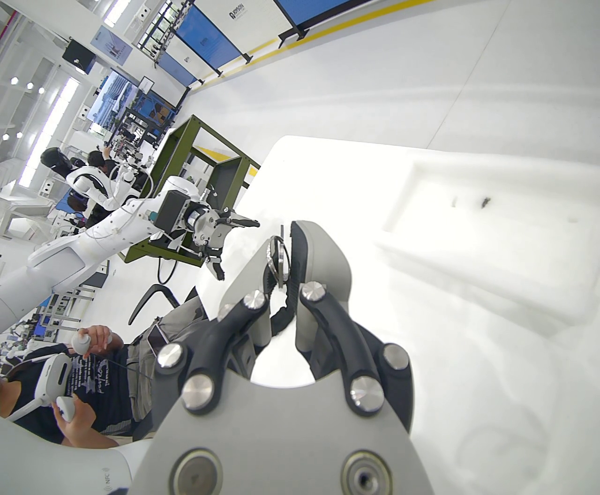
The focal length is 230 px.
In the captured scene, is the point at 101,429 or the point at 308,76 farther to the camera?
the point at 308,76

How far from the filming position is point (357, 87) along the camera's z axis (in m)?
1.490

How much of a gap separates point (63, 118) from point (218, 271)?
618.6 centimetres

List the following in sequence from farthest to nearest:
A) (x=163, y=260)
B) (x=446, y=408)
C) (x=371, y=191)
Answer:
1. (x=163, y=260)
2. (x=371, y=191)
3. (x=446, y=408)

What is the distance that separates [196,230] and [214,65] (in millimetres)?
4601

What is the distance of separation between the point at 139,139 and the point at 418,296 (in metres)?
5.610

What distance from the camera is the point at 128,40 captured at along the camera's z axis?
380.2cm

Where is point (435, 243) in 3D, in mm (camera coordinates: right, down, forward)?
(209, 7, 319)

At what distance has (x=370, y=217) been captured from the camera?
1.394 ft

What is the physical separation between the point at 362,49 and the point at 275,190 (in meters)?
1.704

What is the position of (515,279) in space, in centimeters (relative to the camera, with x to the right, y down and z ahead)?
(25.9, 4.8, 24.0)

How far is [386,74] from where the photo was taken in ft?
4.484

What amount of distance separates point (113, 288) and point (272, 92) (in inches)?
143.20

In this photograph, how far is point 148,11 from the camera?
3.507m

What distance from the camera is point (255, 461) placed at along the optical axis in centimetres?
4.9

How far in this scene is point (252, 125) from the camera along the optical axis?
7.622 feet

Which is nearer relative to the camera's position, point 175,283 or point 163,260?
point 175,283

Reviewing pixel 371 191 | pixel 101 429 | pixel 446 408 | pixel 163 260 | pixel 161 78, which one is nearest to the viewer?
pixel 446 408

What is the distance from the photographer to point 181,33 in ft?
10.981

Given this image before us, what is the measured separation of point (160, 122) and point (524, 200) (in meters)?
5.775

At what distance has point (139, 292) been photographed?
2.656 metres

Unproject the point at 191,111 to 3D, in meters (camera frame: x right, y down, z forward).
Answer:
(-1.985, -2.510, 4.355)

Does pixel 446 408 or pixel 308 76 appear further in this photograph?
pixel 308 76
